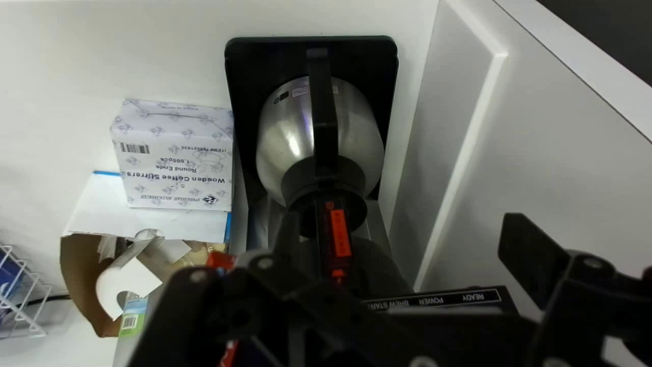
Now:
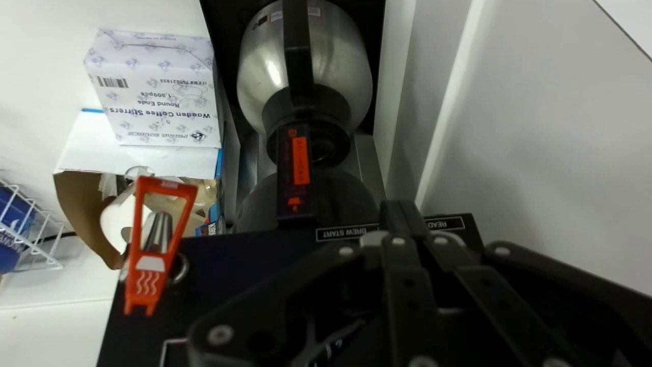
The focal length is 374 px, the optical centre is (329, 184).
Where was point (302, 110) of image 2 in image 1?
[323, 179]
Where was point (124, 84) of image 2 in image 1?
[146, 150]
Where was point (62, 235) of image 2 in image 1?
[47, 299]
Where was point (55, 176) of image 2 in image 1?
[62, 239]
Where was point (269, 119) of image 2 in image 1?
[290, 187]
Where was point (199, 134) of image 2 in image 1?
[211, 198]
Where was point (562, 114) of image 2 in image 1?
[580, 192]
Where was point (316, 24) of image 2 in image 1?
[338, 101]
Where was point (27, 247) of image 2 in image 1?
[9, 312]
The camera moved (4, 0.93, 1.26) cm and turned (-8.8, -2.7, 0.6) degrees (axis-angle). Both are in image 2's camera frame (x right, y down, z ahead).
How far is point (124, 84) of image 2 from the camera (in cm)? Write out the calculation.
Same point in image 1: (146, 150)
Lens distortion: small
With the camera's turn undone = (146, 150) rotated by (8.8, 2.7, -0.6) degrees = (162, 94)
Shift in x = 162 - 124 = 38 px
Pixels from centre = 162 - 329 = -167 px
Depth = (focal length · move right - pixels from centre · move ahead) / shift = (374 · 4 - (-167) · 1.26) / 38 = (1496 - (-210.42)) / 38 = 1706.42 / 38 = 44.9 cm
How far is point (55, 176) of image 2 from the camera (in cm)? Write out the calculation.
Same point in image 1: (62, 239)
Lens distortion: small
With the camera's turn undone = (62, 239) rotated by (8.8, 2.7, -0.6) degrees = (91, 183)
Shift in x = 91 - 55 = 36 px
Pixels from centre = 91 - 329 = -238 px
Depth = (focal length · move right - pixels from centre · move ahead) / shift = (374 · 4 - (-238) · 1.26) / 36 = (1496 - (-299.88)) / 36 = 1795.88 / 36 = 49.9 cm
